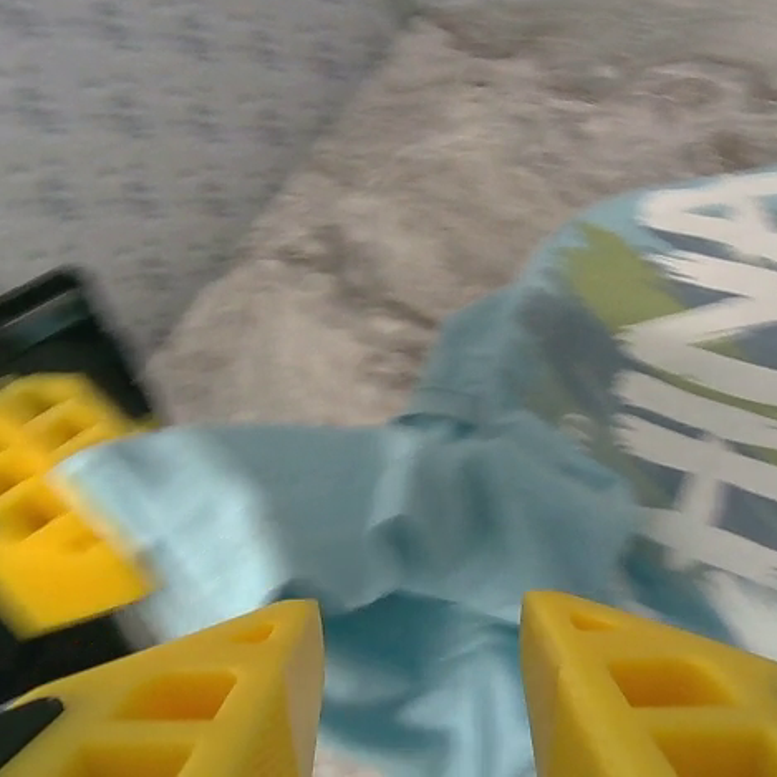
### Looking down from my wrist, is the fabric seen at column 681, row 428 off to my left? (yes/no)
no

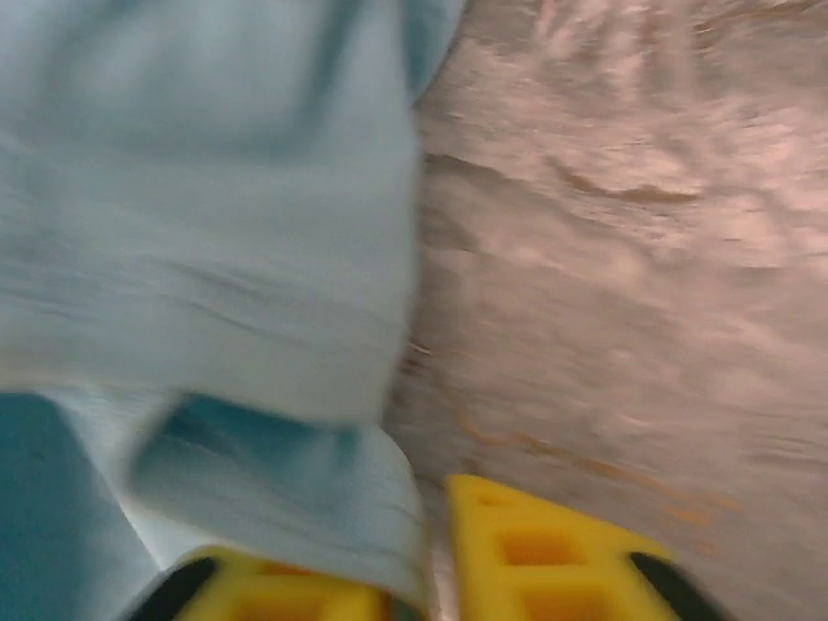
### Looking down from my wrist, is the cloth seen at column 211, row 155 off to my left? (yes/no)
yes

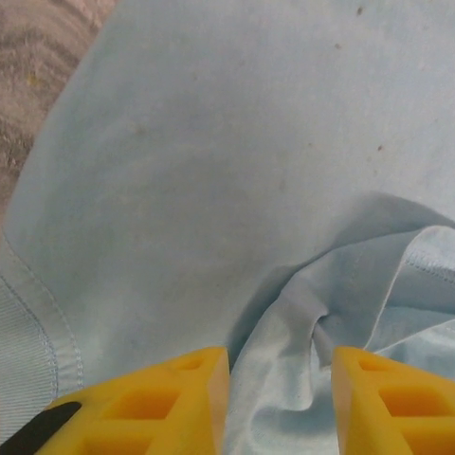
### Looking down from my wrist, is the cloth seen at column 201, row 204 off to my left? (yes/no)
yes

